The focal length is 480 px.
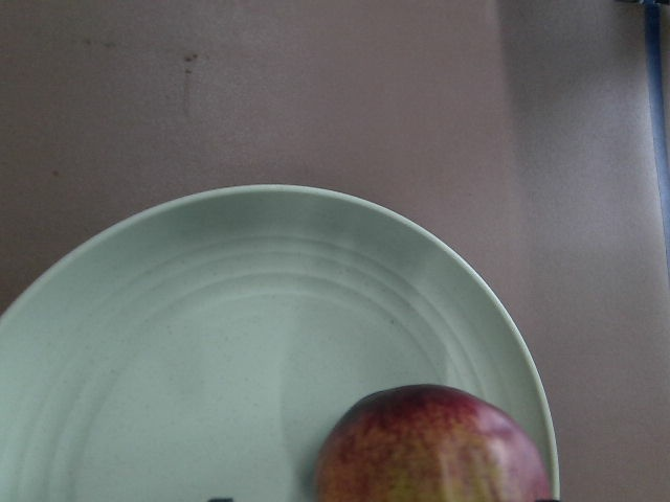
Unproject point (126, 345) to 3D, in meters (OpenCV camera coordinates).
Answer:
(-0.078, 0.036, 0.181)

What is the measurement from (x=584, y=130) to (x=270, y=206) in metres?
0.200

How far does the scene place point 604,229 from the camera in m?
0.274

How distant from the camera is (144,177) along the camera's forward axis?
202mm

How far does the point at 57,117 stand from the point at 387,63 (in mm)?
154

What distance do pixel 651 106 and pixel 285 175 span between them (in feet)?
0.795

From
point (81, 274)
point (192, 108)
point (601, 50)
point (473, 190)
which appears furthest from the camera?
point (601, 50)

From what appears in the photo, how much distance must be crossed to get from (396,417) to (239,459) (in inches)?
2.81

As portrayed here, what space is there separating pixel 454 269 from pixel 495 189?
0.228ft

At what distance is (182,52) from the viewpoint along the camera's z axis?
21.5 centimetres

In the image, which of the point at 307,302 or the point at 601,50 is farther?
the point at 601,50

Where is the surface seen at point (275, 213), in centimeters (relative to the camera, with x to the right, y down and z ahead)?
(-2.4, -1.4, 19.4)

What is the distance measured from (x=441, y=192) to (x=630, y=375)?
0.481 ft

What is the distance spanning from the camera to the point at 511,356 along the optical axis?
0.211 metres

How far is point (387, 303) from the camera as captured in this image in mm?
215

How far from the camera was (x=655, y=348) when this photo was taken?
0.892ft

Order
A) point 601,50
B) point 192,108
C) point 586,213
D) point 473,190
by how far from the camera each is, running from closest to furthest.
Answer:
1. point 192,108
2. point 473,190
3. point 586,213
4. point 601,50

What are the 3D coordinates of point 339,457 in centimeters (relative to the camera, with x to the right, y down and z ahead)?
(0.1, 7.0, 16.3)

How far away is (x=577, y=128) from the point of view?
28.0 centimetres

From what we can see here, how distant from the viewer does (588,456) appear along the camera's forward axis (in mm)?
247

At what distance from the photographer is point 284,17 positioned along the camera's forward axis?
23.3 cm

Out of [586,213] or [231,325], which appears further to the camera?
[586,213]

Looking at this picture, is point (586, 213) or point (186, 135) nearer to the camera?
point (186, 135)
